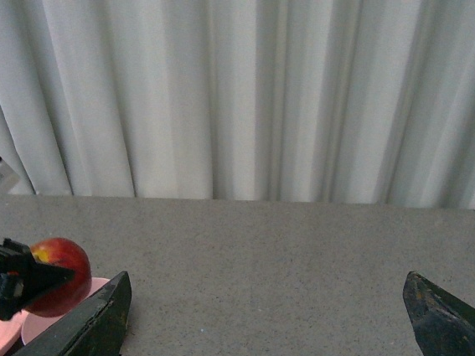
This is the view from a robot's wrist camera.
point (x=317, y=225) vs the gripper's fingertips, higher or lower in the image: higher
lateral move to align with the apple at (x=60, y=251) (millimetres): 188 to the left
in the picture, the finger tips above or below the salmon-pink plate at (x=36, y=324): above
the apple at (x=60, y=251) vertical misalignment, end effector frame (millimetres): 145 down
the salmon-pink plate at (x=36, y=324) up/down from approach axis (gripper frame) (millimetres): 254 down
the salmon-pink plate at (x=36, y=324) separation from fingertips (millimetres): 403
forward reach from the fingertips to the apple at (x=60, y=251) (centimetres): 19.8
